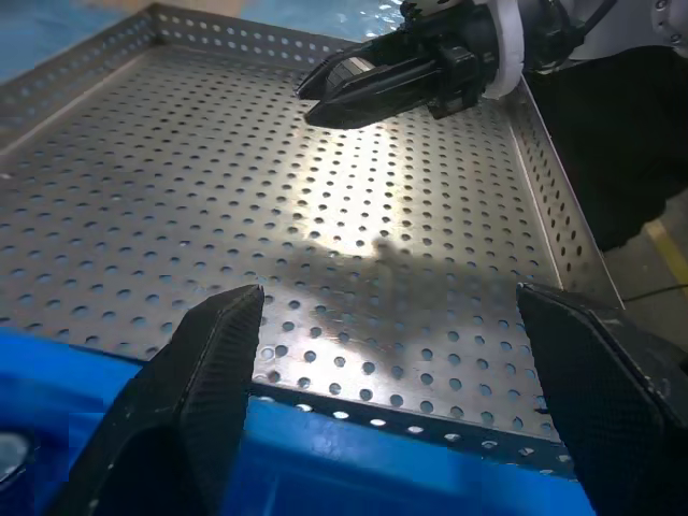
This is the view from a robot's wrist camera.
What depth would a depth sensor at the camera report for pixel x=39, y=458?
14.6 centimetres

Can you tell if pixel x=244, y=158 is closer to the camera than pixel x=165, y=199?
nope

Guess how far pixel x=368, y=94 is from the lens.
22.2 centimetres

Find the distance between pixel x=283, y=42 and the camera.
46.2 centimetres

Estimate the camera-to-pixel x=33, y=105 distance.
33.6 centimetres

